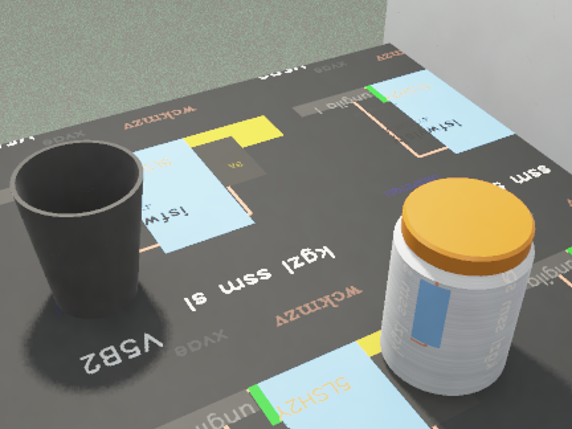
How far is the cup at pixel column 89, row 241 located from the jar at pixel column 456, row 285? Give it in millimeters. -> 227
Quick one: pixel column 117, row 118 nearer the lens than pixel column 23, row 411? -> No
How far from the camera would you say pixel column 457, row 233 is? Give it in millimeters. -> 482
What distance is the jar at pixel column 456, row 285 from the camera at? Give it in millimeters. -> 476
